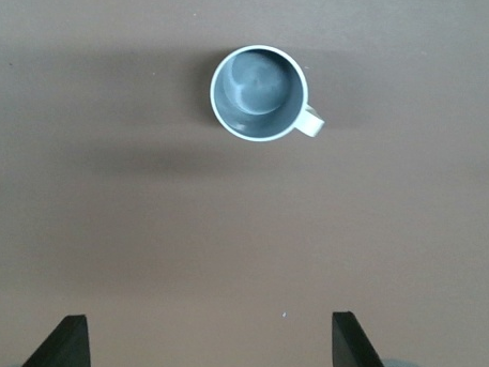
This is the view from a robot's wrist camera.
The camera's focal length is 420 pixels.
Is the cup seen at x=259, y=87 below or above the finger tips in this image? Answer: Above.
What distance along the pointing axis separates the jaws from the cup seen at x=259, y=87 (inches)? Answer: 11.2 inches.
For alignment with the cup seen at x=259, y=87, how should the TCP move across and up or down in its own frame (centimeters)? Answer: Right 3.5 centimeters and up 11.3 centimeters.
